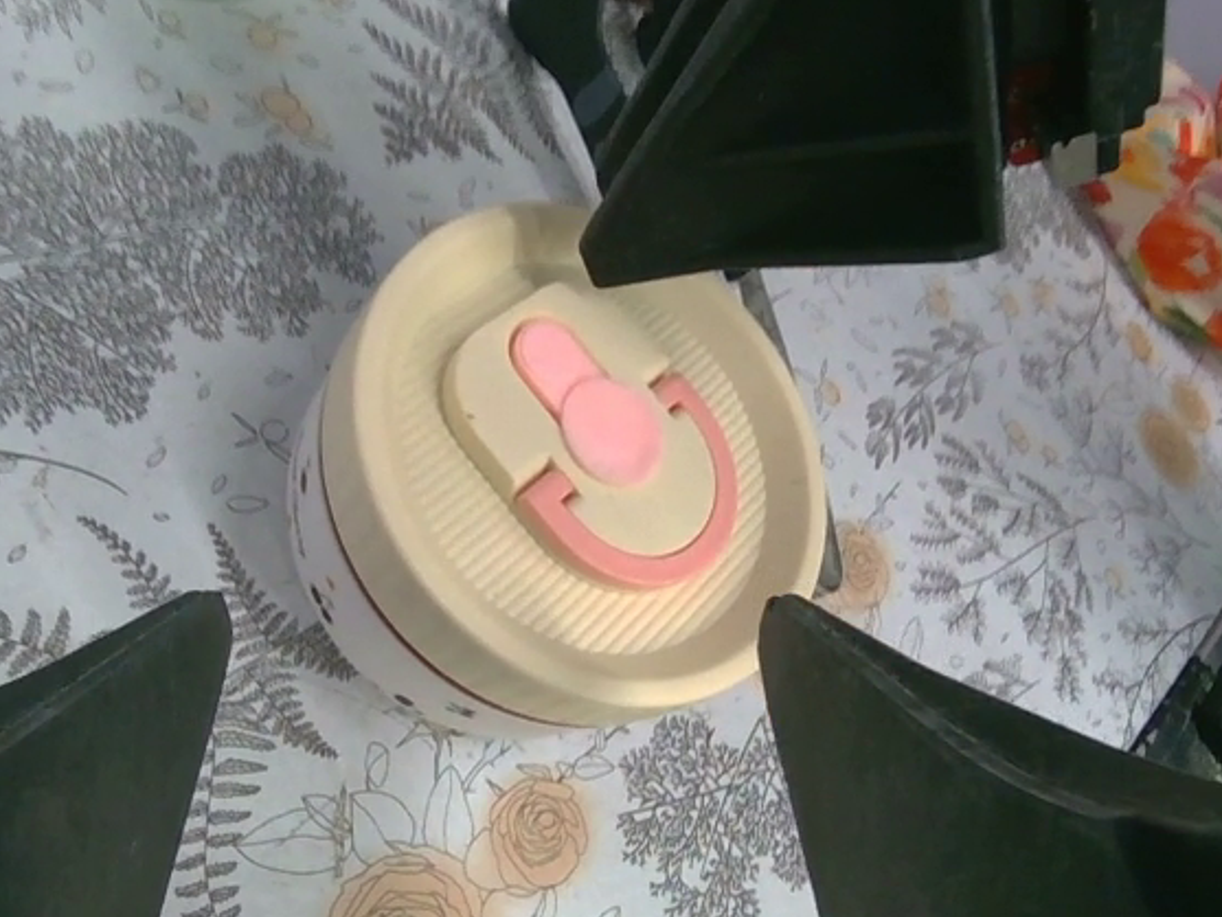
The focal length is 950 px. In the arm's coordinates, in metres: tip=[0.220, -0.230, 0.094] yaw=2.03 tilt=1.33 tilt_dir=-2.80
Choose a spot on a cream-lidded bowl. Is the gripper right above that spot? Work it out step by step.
Cream-lidded bowl: at (560, 499)
Spot straight below the gripper: (409, 668)
Error right in the picture ≈ 0.024 m
Error up in the picture ≈ 0.034 m
Picture right, in the arm's axes = (cos(yaw), sin(yaw)) = (cos(2.03), sin(2.03)) = (-0.443, 0.896)
Picture up, in the arm's axes = (-sin(yaw), cos(yaw)) = (-0.896, -0.443)
Move = error right * picture right + error up * picture up = 0.024 * (-0.443, 0.896) + 0.034 * (-0.896, -0.443) = (-0.041, 0.006) m
Goal = tip + move = (0.220, -0.230) + (-0.041, 0.006) = (0.179, -0.224) m
Distance to move = sqrt((-0.041)^2 + 0.006^2) = 0.041 m
Lined up (within 0.02 m)? 0.041 >= 0.02, so no
